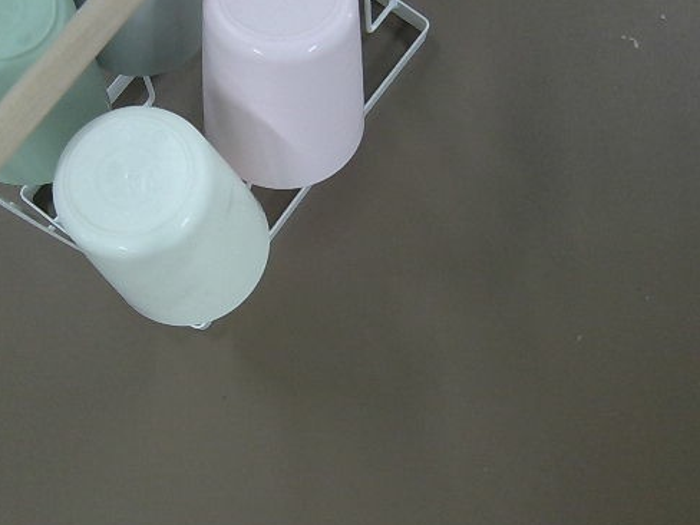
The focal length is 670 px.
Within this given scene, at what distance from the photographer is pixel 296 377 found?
0.370 metres

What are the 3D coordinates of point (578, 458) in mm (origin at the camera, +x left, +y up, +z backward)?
(-124, -107, -374)

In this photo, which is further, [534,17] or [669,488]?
[534,17]

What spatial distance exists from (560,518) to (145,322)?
0.250 metres

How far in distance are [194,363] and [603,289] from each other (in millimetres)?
235

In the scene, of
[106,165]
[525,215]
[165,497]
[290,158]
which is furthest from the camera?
[525,215]

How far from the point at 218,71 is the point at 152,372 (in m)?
0.189

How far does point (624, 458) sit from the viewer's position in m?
0.376

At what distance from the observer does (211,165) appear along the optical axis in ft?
0.743

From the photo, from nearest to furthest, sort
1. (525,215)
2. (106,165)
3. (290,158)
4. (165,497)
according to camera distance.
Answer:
(106,165) → (290,158) → (165,497) → (525,215)

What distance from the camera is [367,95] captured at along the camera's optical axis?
0.399 meters

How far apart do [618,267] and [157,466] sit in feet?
0.925

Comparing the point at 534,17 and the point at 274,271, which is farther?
the point at 534,17

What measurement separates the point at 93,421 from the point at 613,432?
0.285 meters

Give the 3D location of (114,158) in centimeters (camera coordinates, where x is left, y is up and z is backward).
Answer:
(8.0, 3.5, -22.0)

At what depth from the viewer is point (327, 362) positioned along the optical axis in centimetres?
37.3

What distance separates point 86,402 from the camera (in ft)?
1.179

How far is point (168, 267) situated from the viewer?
0.230 m

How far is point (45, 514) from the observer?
349 millimetres

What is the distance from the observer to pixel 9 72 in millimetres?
223

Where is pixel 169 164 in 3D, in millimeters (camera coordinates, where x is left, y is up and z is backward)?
(61, 33, -221)

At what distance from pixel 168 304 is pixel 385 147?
0.604ft

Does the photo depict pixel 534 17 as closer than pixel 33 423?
No
